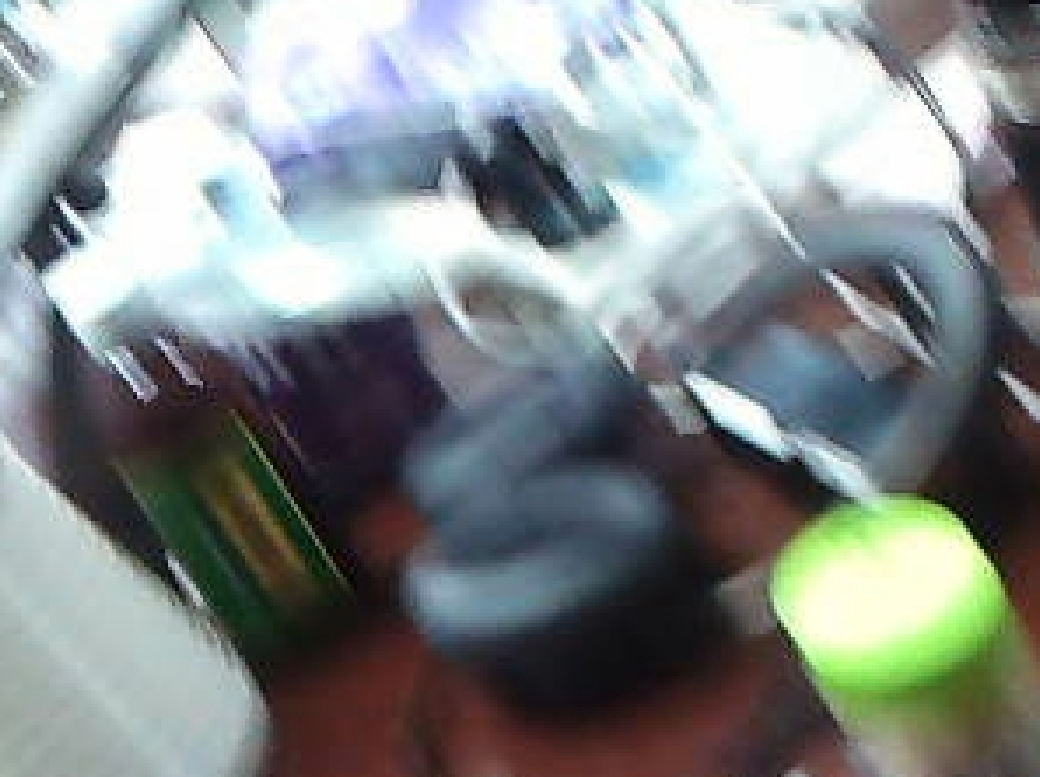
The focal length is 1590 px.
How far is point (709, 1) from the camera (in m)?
0.899
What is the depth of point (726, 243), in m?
0.709
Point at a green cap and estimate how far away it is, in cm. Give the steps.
Position in the image: (891, 600)
Edges: (802, 659), (981, 550)
Size in pixels = sqrt((981 - 802)^2 + (659 - 550)^2) = 210 px
Physical size ≈ 5.0 cm
Distance from the camera = focal length * physical size / size in pixels = 1590 * 5.0 / 210 = 37.9 cm
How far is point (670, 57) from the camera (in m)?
0.802
